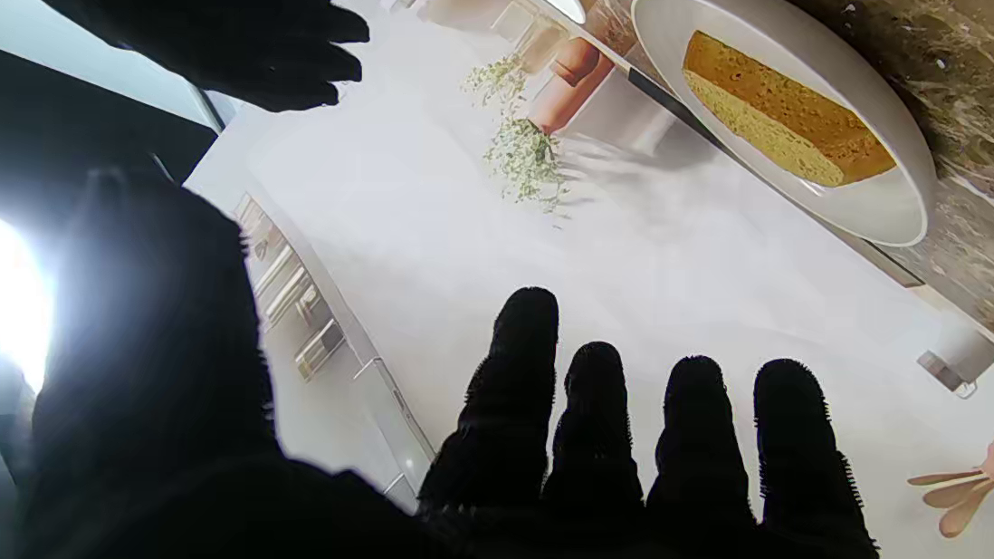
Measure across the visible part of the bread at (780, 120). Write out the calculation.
Actual size ≈ 15.9 cm
Opposite edges: (683, 68), (879, 173)
Size in the image = √((879 − 683)² + (173 − 68)²) = 222 px
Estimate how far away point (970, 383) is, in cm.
54.4
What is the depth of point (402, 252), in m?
0.884
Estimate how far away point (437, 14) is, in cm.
97.5
